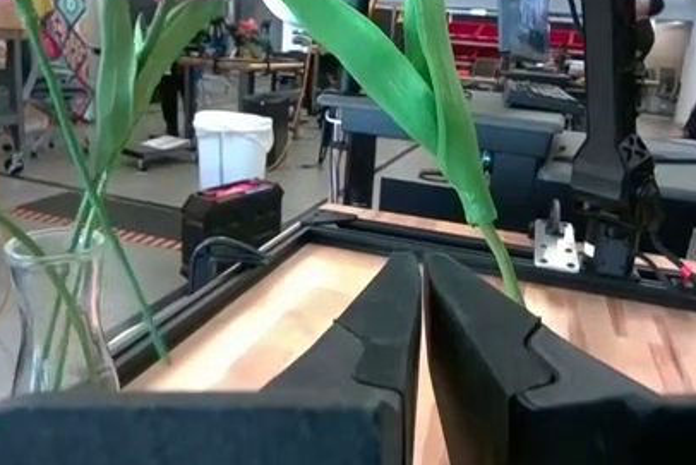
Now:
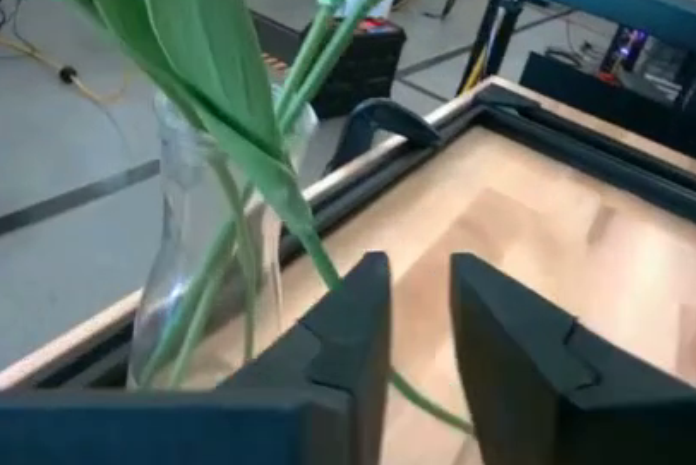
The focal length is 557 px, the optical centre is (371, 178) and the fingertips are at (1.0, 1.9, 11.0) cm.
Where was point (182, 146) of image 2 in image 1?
[24, 268]
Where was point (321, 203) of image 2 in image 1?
[165, 320]
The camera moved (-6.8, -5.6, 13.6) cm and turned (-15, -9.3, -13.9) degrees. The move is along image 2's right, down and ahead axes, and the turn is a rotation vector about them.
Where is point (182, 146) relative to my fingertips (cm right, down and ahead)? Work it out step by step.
Match in image 1: (24, 268)
Lens distortion: small
With the camera's turn undone = (24, 268) rotated by (15, 9.3, 13.9) degrees = (142, 51)
Disparity in y = 51 − 146 = -95 px
Pixels from centre = 51 − 178 = -127 px
Depth = (focal length × move down − pixels from centre × move ahead) ÷ disparity = (557 × (-5.6) − (-127) × 13.6) ÷ (-95) = (-3119.2 − (-1727.2)) ÷ (-95) = -1392 ÷ (-95) = 14.7 cm
Right of the camera = (x − centre x) × depth ÷ focal length = (182 − 371) × 14.7 ÷ 557 = -5.0 cm
Down from the camera = (y − centre y) × depth ÷ focal length = (146 − 178) × 14.7 ÷ 557 = -0.8 cm
Offset = (right, down, depth) − fingertips = (-5.0, -0.8, 14.7) − (1.0, 1.9, 11.0) = (-6.0, -2.7, 3.7) cm
If I closed now, would that point be between the fingertips? no
